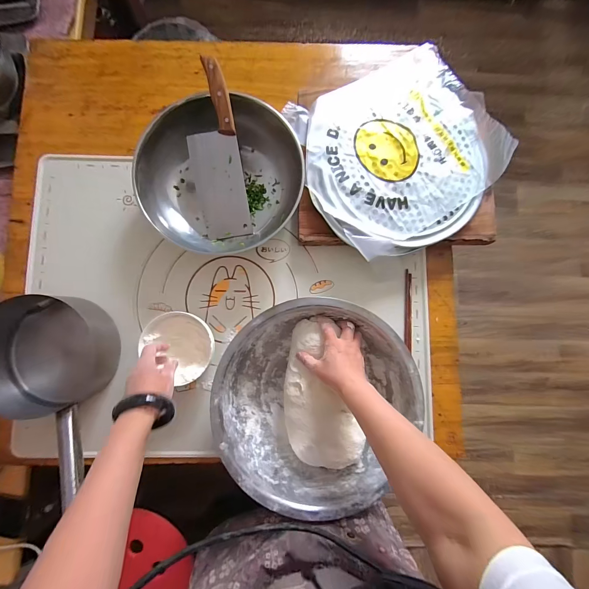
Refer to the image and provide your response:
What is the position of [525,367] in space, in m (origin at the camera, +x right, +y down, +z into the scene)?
(0.879, 0.278, 1.095)

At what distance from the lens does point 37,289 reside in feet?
1.863

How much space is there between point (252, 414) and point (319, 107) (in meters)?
0.612

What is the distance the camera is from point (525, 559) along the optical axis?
0.736 feet

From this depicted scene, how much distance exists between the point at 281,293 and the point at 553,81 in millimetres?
1495

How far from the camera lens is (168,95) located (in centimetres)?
64.0

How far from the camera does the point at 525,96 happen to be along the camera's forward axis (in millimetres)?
1194

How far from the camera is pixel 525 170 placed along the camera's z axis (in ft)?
4.170

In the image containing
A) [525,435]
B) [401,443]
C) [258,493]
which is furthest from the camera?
[525,435]

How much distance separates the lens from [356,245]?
1.764 feet

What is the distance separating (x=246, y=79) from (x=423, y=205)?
469 mm

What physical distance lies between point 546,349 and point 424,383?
2.880 feet

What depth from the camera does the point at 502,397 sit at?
108.2cm

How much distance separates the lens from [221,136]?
1.766 feet

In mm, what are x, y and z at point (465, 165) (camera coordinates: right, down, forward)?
(336, -255, 568)

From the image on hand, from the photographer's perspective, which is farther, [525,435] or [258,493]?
[525,435]

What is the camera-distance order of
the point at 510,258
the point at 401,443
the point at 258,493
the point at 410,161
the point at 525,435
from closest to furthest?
the point at 401,443, the point at 258,493, the point at 410,161, the point at 525,435, the point at 510,258

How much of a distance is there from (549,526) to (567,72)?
5.758ft

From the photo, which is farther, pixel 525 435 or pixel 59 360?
pixel 525 435

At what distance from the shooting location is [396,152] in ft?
1.832

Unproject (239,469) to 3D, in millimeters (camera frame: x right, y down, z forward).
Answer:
(-87, 279, 458)

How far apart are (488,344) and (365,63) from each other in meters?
1.038

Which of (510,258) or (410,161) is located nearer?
(410,161)
